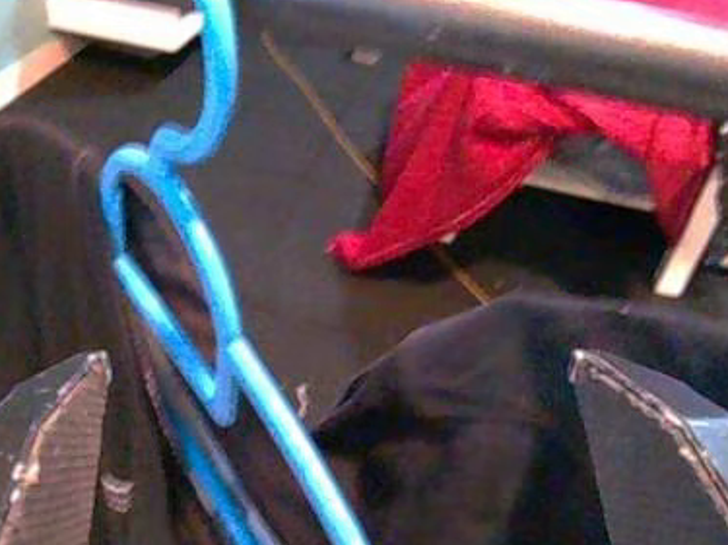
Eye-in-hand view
Let me know the depth of point 226,47. Report lengths in inches. Round it.
5
Does point 70,431 or point 212,384 sit farther from the camera?
point 212,384
How far back from the lens is point 583,55 (inches)? Round it.
6
How much distance separates the camera from point 604,462 (inches)? Round it.
4
is the camera less than 30 inches away from point 499,160
Reply YES or NO.
NO
Estimate how far from the lens point 517,179 is. Report lengths in inches. Round it.
51
Measure the straight-line distance from point 70,431 to point 499,160. Report lengths in inches. Round it.
49
